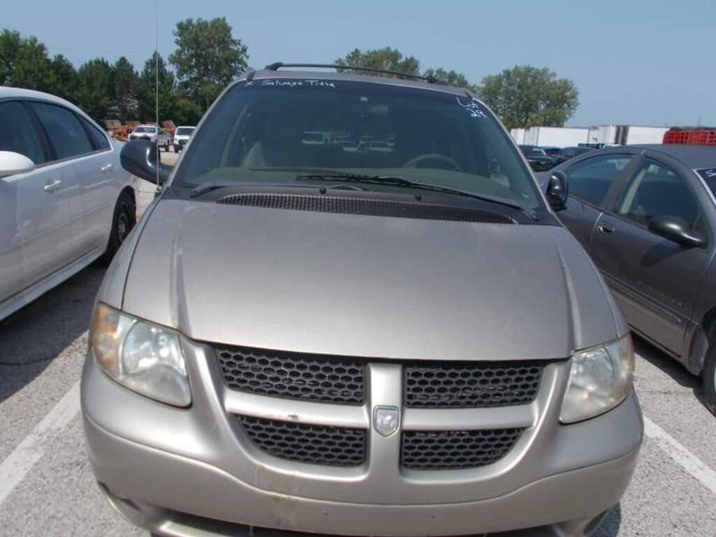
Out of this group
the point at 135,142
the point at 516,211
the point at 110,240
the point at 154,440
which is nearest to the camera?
the point at 154,440

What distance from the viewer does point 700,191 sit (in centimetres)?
424

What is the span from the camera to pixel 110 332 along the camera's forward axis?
6.49 feet

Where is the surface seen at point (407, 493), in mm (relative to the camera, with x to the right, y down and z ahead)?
(136, 624, 1766)

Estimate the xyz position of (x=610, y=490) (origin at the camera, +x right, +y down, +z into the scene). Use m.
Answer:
(0.77, 0.68, 1.94)

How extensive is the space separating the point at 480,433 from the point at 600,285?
0.81 meters

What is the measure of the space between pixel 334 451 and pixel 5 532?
4.71 ft

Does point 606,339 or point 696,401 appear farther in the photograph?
point 696,401

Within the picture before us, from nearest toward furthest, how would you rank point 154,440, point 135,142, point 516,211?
point 154,440, point 516,211, point 135,142

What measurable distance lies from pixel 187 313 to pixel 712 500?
252cm

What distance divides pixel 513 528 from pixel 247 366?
0.90 m

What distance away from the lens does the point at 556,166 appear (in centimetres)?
688

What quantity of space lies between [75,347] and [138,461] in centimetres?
269

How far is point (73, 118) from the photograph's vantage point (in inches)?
213

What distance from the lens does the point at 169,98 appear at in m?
75.8

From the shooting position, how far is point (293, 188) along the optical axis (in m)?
2.69

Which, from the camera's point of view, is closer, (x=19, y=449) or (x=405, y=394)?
(x=405, y=394)

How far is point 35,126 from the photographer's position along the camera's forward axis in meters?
4.65

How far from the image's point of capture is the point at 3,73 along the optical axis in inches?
2837

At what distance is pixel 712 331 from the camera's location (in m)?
3.82

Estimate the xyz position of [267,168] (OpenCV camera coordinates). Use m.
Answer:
(-0.42, -0.46, 2.95)

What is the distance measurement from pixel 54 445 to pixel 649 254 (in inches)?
152

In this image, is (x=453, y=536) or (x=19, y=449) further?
(x=19, y=449)
